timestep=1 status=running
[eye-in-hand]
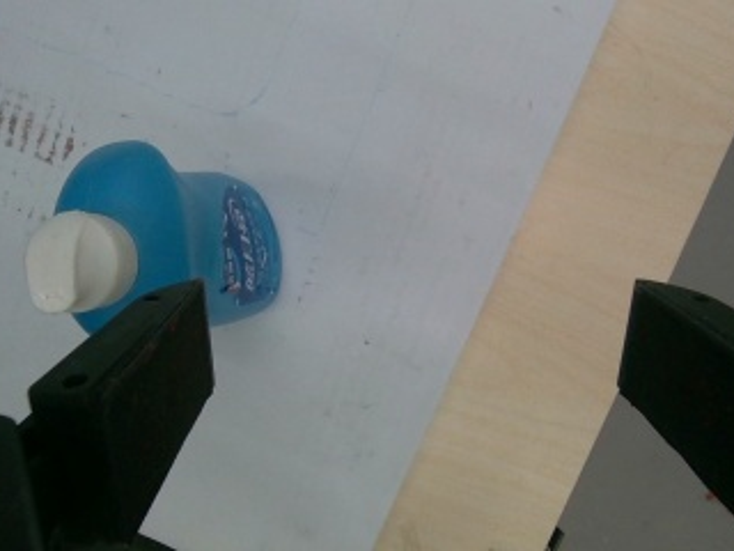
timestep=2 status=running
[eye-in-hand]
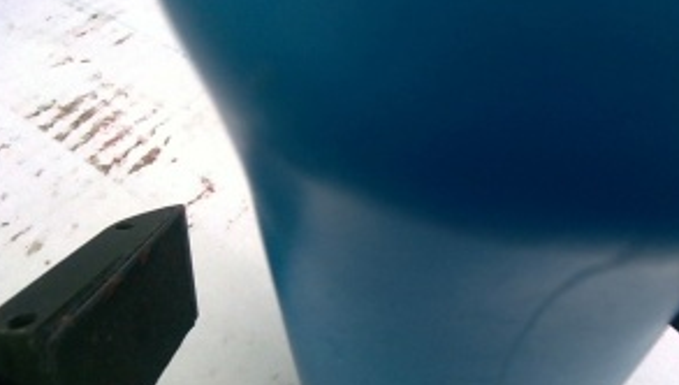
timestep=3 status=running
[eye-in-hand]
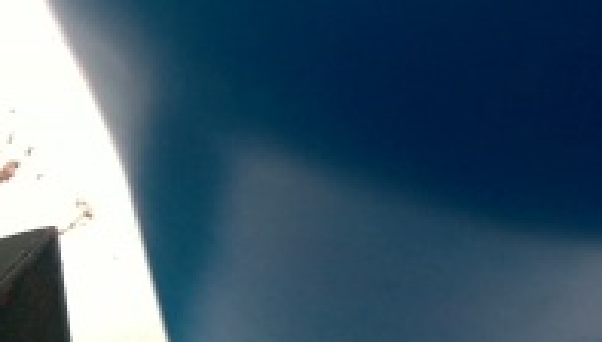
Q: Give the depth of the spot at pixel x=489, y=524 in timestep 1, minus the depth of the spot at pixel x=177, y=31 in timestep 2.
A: 7.2 centimeters.
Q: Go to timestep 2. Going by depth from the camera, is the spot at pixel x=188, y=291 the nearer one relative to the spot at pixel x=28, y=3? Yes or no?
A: Yes.
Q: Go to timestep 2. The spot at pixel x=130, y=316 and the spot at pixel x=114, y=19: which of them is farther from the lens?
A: The spot at pixel x=114, y=19.
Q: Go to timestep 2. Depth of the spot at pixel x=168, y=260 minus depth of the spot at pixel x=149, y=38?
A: Approx. -20.0 centimeters.
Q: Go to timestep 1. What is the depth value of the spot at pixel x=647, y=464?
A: Approx. 101.2 centimeters.
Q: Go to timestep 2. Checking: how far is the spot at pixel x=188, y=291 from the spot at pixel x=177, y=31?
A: Approx. 23.3 centimeters.
